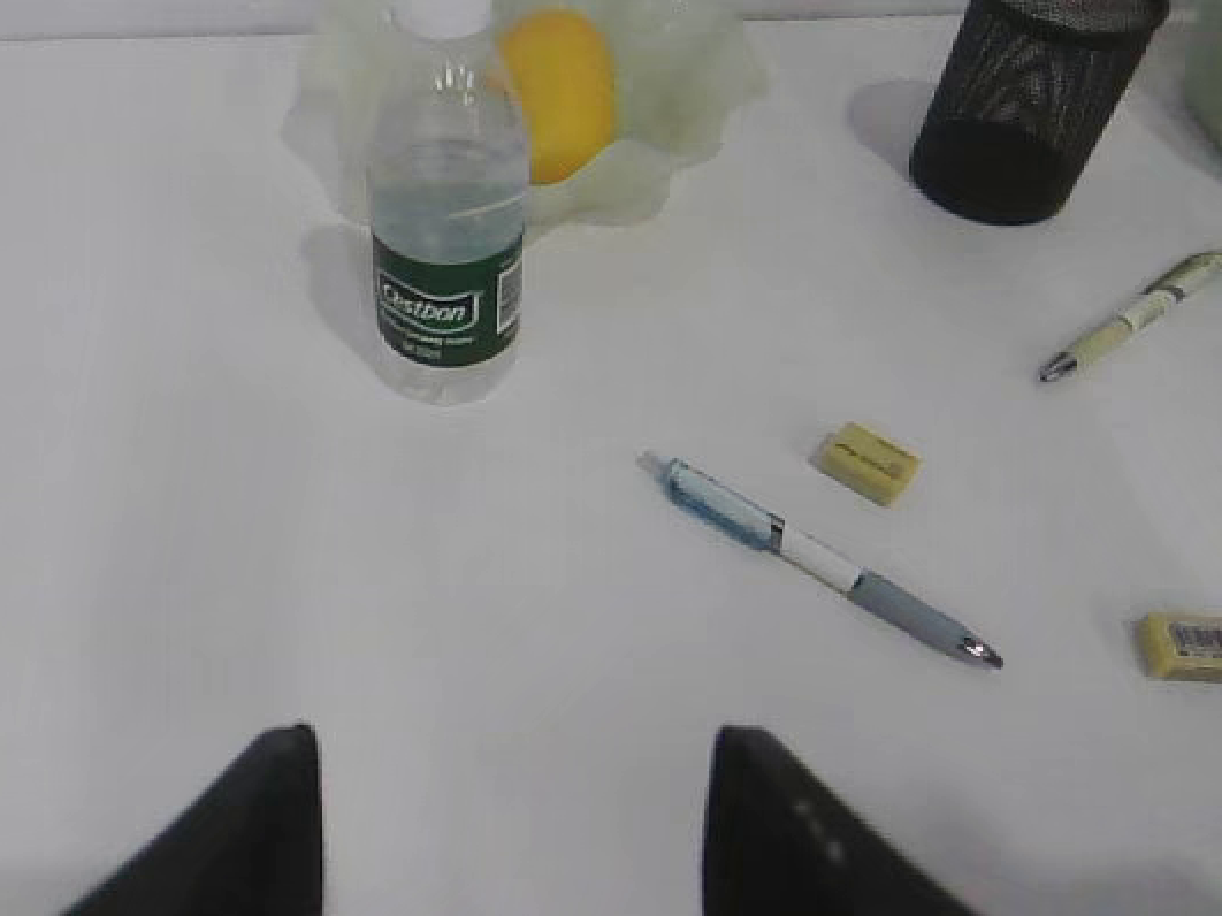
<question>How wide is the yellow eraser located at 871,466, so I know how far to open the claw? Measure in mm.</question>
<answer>24 mm</answer>
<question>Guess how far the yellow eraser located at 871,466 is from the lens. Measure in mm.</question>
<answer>445 mm</answer>
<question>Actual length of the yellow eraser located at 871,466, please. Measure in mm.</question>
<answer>35 mm</answer>
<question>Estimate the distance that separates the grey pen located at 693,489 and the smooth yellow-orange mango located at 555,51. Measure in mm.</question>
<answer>231 mm</answer>
